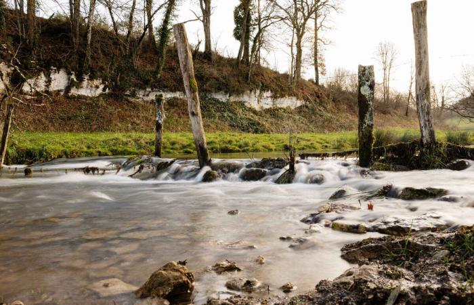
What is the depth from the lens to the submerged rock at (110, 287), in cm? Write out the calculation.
Edges: (92, 291), (133, 285)
Physical size across the line of sight ≈ 32.9 cm
Apparent size = √((133 − 92)² + (291 − 285)²) = 41 px
Focal length ≈ 340 px
Depth = focal length × physical size / apparent size = 340 × 32.9 / 41 = 272.8 cm
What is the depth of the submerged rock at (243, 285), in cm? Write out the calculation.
Edges: (225, 284), (261, 285)
Physical size across the line of sight ≈ 28.2 cm
Apparent size = √((261 − 225)² + (285 − 284)²) = 36 px
Depth = focal length × physical size / apparent size = 340 × 28.2 / 36 = 266.3 cm
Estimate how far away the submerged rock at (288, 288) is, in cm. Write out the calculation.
Edges: (281, 291), (294, 284)
Physical size across the line of sight ≈ 10.8 cm
Apparent size = √((294 − 281)² + (291 − 284)²) = 15 px
Depth = focal length × physical size / apparent size = 340 × 10.8 / 15 = 244.8 cm
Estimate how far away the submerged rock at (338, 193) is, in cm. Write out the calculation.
Edges: (328, 198), (346, 192)
Physical size across the line of sight ≈ 35.7 cm
Apparent size = √((346 − 328)² + (198 − 192)²) = 19 px
Depth = focal length × physical size / apparent size = 340 × 35.7 / 19 = 638.8 cm
